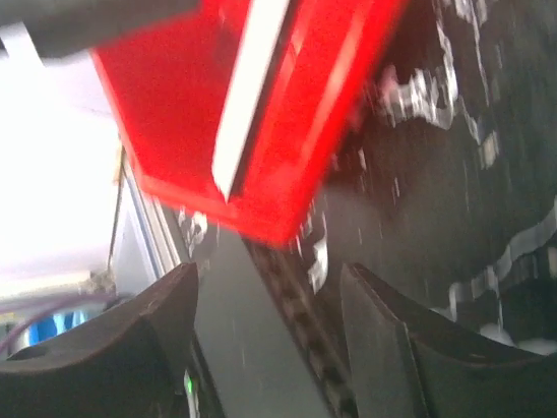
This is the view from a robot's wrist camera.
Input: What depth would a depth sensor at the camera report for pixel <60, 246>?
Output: 60.7 centimeters.
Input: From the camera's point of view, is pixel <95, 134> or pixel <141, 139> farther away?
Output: Pixel <95, 134>.
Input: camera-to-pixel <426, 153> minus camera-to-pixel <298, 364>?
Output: -3.6 centimeters.
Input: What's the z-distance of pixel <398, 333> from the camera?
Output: 8.4 centimeters.
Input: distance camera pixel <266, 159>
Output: 16.3 centimeters.
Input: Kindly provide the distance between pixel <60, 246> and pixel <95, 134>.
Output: 19.6 centimeters.
